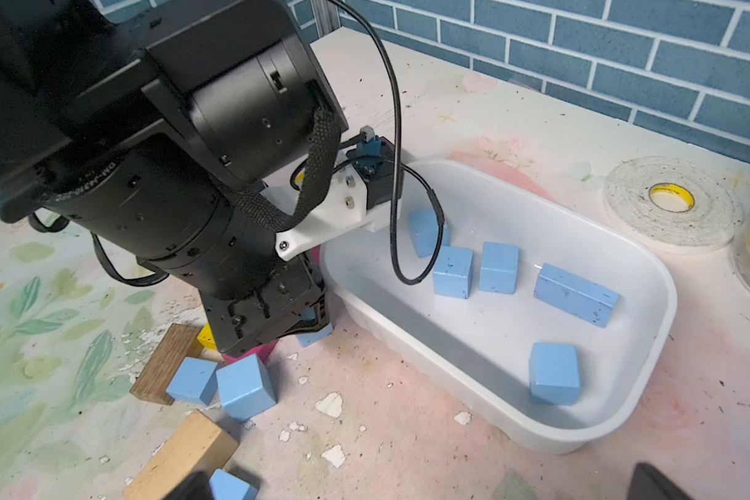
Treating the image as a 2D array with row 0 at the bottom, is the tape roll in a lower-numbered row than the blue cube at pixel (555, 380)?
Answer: no
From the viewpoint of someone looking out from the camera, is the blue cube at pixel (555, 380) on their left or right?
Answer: right
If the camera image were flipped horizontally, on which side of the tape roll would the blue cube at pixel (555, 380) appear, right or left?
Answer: right
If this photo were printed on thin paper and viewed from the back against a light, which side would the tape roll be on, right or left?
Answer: left
